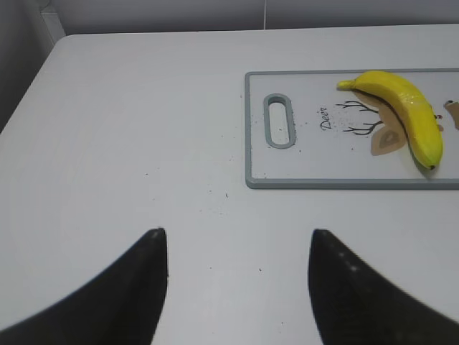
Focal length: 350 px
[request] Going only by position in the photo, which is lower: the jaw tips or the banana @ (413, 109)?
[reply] the jaw tips
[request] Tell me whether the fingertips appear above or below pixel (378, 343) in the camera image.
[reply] above
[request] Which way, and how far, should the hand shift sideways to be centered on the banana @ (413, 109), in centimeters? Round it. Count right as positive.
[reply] 23
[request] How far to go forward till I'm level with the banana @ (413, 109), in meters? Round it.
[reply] 0.35
